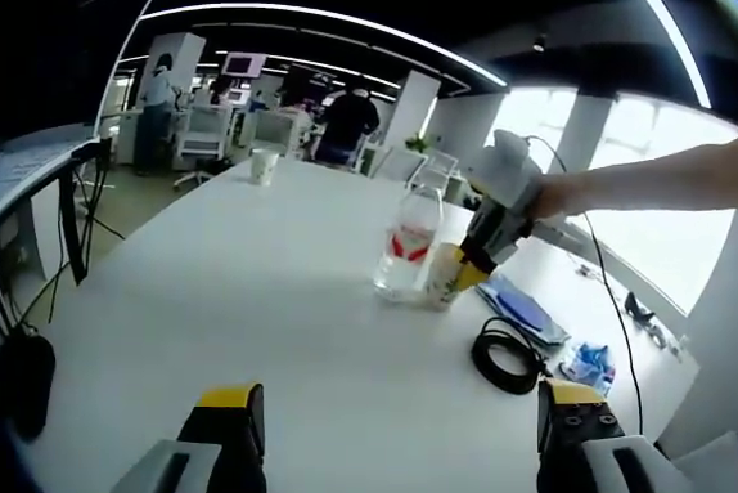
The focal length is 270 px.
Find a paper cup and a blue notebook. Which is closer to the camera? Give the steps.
Paper cup: pixel (441, 291), depth: about 37.4 cm
Blue notebook: pixel (504, 297), depth: about 47.2 cm
Compare the depths: 37.4 < 47.2
Closer to the camera: paper cup
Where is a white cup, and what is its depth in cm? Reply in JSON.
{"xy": [265, 158], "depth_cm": 56.8}
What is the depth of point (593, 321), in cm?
58.7
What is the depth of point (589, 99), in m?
2.141
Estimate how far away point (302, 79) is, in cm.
252.6
